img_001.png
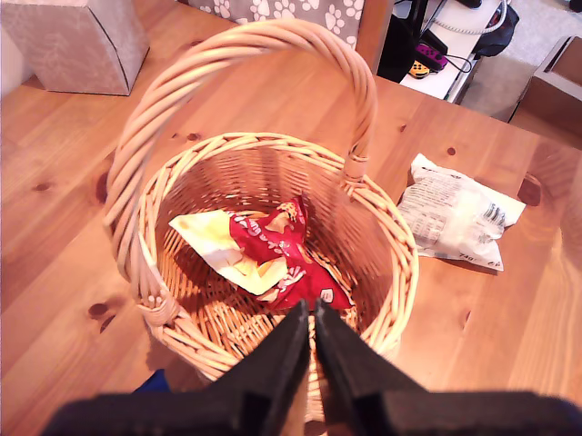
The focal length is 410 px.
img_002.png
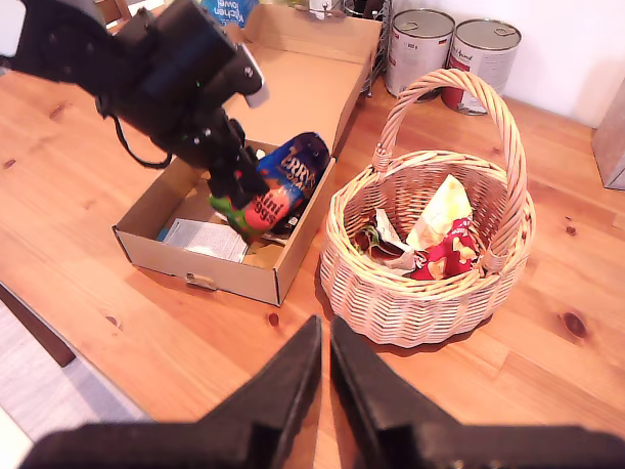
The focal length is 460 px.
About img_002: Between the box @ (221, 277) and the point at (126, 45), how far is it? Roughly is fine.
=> 254 mm
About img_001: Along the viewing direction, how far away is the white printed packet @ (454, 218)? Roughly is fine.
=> 371 mm
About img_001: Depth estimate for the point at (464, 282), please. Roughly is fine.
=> 387 mm
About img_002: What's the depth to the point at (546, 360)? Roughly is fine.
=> 479 mm
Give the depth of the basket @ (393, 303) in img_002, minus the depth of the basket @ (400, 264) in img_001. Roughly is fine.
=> 149 mm
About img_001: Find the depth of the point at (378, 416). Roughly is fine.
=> 58 mm
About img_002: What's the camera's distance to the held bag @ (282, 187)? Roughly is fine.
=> 499 mm
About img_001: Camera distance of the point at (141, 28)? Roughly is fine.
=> 535 mm
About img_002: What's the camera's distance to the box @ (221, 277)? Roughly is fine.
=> 512 mm
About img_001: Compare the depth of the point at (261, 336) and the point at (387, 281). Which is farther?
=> the point at (261, 336)
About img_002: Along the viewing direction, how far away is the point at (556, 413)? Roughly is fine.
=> 442 mm
